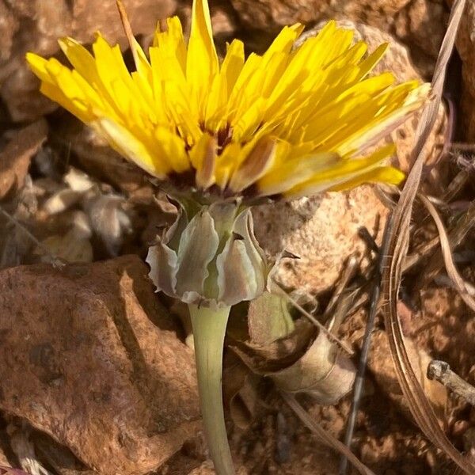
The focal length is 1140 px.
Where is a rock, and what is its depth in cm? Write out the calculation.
Location: (347, 209)
Endpoints: (292, 287), (406, 50)
Apparent size = √((406 - 292)² + (287 - 50)²) = 263 px
True size ≈ 3.2 cm
Distance from the camera = focal length × true size / apparent size = 1140 × 3.2 / 263 = 13.9 cm
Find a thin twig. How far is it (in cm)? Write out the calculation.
Location: (314, 321)
Endpoints: (273, 282), (352, 355)
Apparent size = √((352 - 273)² + (355 - 282)²) = 108 px
True size ≈ 1.3 cm
Distance from the camera = focal length × true size / apparent size = 1140 × 1.3 / 108 = 13.7 cm
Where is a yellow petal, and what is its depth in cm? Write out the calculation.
Location: (340, 173)
Endpoints: (286, 195), (394, 150)
Apparent size = √((394 - 286)² + (195 - 150)²) = 117 px
True size ≈ 1.1 cm
Distance from the camera = focal length × true size / apparent size = 1140 × 1.1 / 117 = 10.7 cm
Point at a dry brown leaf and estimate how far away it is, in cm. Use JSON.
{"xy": [318, 373], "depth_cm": 13.5}
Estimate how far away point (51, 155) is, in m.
0.147
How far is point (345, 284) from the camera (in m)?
0.140
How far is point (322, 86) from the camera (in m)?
0.114
